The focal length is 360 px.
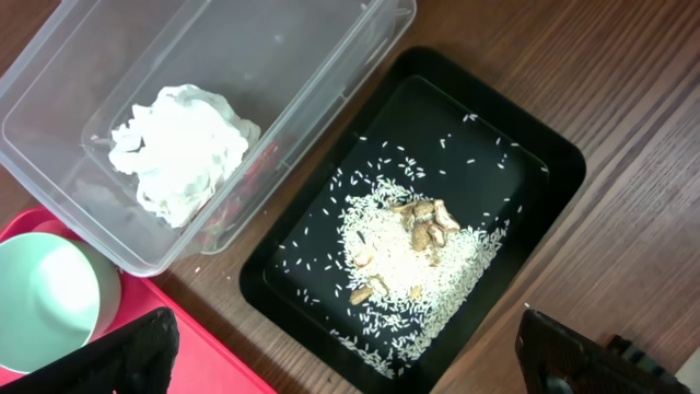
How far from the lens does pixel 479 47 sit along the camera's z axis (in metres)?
0.34

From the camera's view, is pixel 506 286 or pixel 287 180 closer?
pixel 506 286

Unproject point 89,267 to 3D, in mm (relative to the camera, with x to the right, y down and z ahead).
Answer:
(-221, 61, 302)

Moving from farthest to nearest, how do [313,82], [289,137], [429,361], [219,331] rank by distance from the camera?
[219,331]
[429,361]
[289,137]
[313,82]

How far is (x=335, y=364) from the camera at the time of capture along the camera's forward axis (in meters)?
0.31

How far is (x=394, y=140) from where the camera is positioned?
33.6 cm

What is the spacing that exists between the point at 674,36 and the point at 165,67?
489 mm

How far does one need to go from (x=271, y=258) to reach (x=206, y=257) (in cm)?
6.6

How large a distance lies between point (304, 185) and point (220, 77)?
0.463 feet

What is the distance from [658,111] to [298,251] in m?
0.36

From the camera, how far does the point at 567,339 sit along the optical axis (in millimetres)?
75

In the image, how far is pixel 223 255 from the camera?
0.34m

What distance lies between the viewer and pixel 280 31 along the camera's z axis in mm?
348

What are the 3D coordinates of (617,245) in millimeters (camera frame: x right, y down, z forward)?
(248, 45, 322)

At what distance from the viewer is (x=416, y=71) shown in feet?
1.09

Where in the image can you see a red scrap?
(257, 174)

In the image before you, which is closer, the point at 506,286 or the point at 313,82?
the point at 313,82

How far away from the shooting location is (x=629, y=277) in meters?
0.32
